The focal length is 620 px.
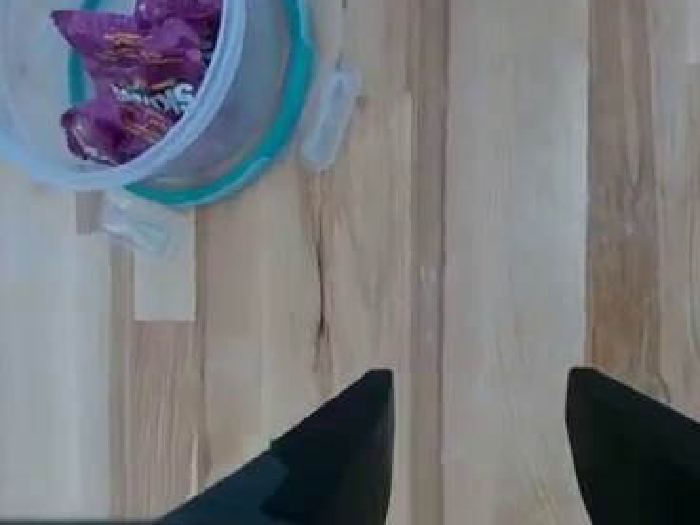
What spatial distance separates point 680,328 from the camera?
0.271 m

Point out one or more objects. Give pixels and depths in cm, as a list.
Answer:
- purple candy (137, 65): 33.0 cm

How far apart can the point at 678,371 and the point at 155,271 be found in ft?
0.976

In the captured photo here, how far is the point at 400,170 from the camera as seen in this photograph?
0.323 metres

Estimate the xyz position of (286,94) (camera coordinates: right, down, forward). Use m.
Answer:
(-0.033, -0.089, 0.340)

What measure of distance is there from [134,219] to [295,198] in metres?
0.109

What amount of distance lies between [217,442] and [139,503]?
0.072 meters

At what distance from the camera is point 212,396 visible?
37.5cm

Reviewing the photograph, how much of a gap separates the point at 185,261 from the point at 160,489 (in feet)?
0.470

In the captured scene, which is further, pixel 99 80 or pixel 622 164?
pixel 99 80

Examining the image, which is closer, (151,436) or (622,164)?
(622,164)

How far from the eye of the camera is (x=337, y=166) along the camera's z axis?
33.7 centimetres

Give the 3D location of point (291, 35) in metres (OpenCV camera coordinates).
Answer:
(-0.029, -0.120, 0.339)

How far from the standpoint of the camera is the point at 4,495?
43.7 cm

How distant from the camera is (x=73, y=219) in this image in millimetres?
413

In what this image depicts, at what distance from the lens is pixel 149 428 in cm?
39.4

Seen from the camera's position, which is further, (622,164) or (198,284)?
(198,284)

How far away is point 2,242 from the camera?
438 mm
